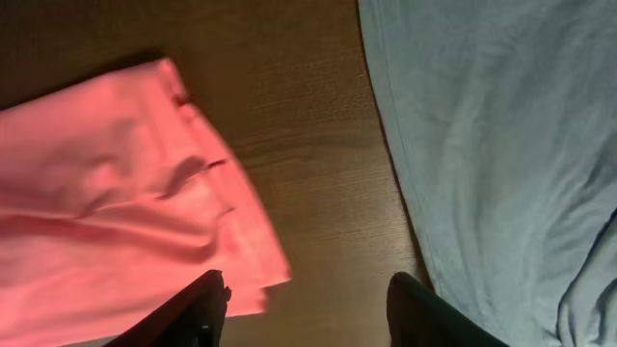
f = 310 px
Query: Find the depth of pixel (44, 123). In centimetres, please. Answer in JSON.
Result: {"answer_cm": 23.3}
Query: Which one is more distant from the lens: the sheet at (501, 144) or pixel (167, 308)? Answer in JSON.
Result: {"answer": "sheet at (501, 144)"}
